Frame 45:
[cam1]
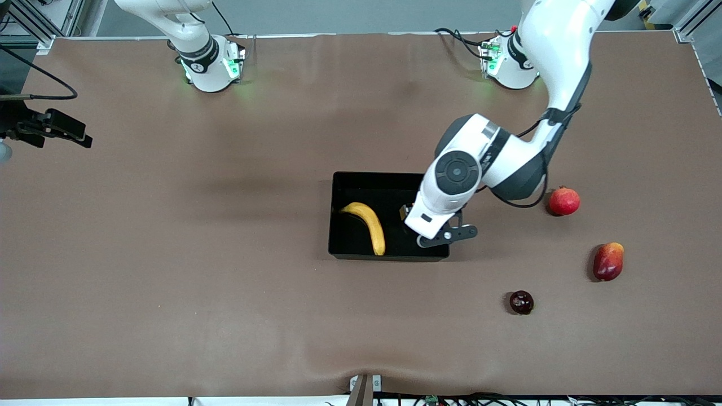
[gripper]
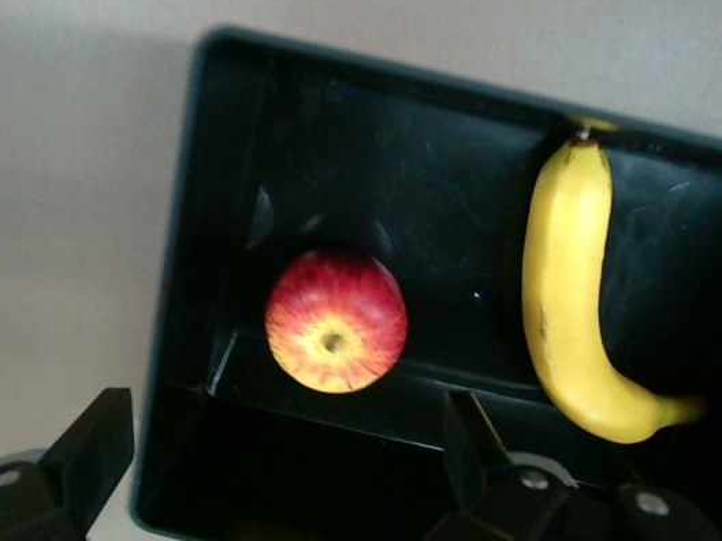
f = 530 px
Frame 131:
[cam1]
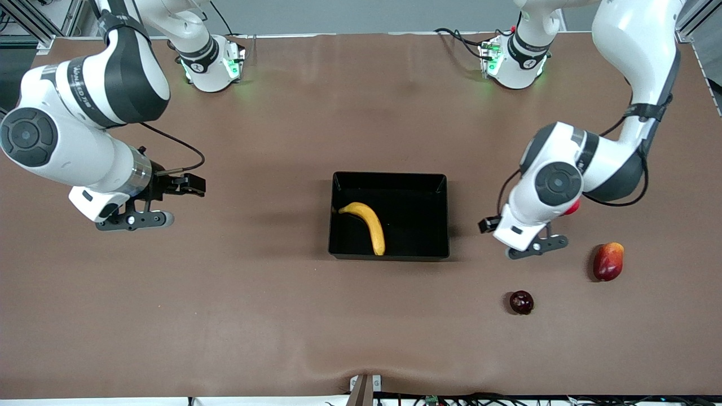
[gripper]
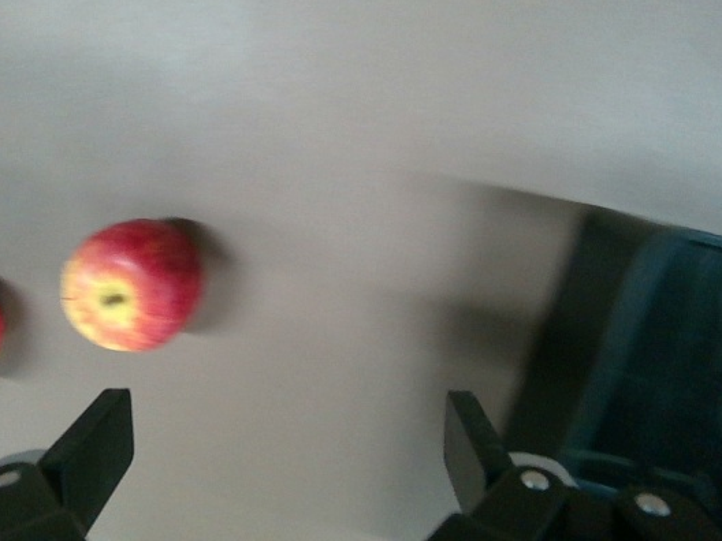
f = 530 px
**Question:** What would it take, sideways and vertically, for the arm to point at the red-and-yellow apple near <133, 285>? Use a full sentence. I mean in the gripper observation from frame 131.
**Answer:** Lining up the fingers on the red-and-yellow apple near <133, 285> means moving them 0.089 m left and 0.017 m up.

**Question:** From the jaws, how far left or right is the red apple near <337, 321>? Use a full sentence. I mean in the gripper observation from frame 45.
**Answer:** To be in line with the red apple near <337, 321>, the fingertips should slide 0.018 m right.

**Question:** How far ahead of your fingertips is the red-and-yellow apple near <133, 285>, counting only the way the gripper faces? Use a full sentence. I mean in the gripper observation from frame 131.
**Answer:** For the fingertips to be even with the red-and-yellow apple near <133, 285>, the arm must advance 0.115 m.

